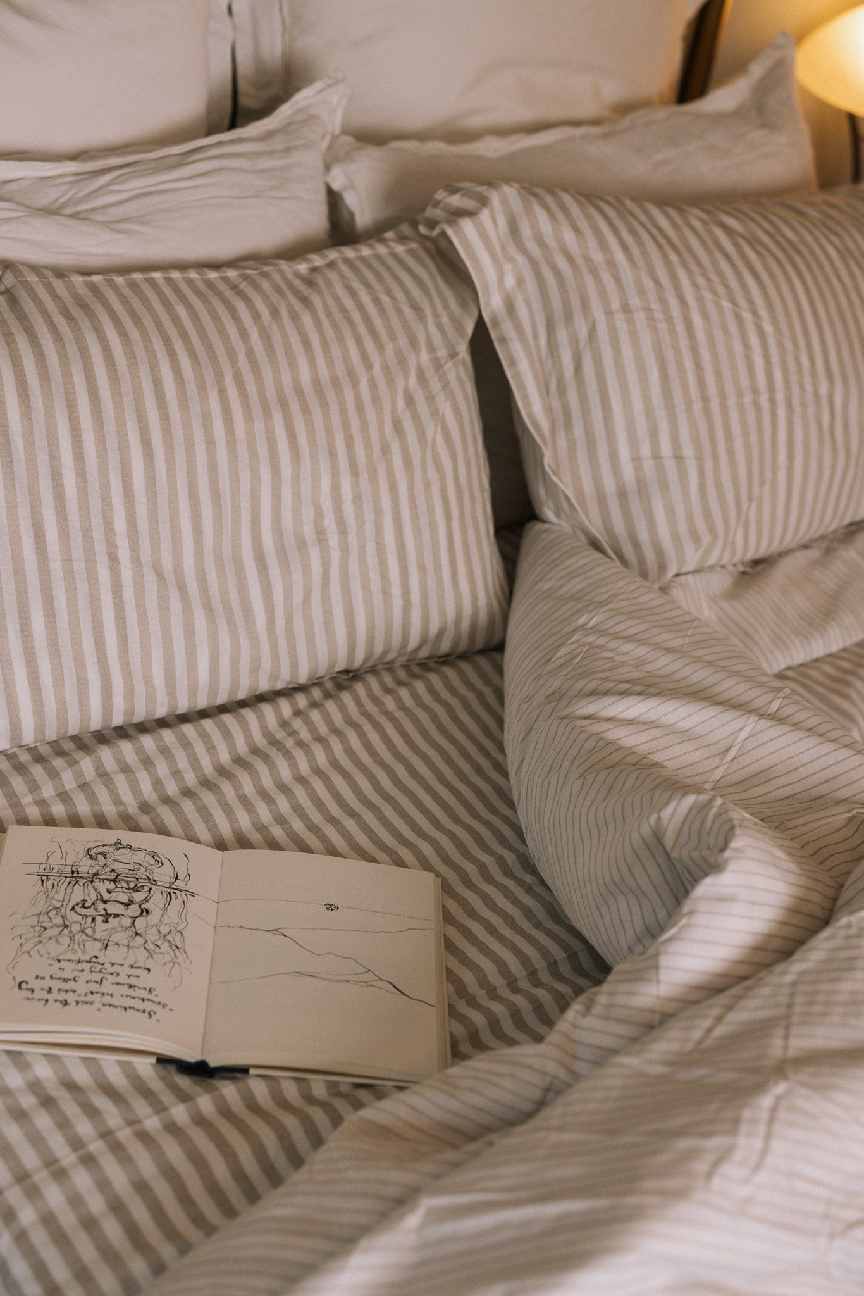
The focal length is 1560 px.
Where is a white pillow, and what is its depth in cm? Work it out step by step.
Position in the image: (603, 155)
Edge pixels: (331, 186), (804, 128)
Span in pixels = √((804 − 331)² + (186 − 128)²) = 477 px
Real span ≈ 64.1 cm
Depth = focal length × real span / span in pixels = 1560 × 64.1 / 477 = 209.6 cm
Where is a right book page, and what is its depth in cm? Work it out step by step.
Position in the image: (326, 967)
Edge pixels: (217, 921), (444, 1019)
Span in pixels = √((444 − 217)² + (1019 − 921)²) = 247 px
Real span ≈ 22.3 cm
Depth = focal length × real span / span in pixels = 1560 × 22.3 / 247 = 140.8 cm
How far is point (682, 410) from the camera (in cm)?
183.6
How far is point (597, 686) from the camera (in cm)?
155.6
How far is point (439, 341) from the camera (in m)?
1.769
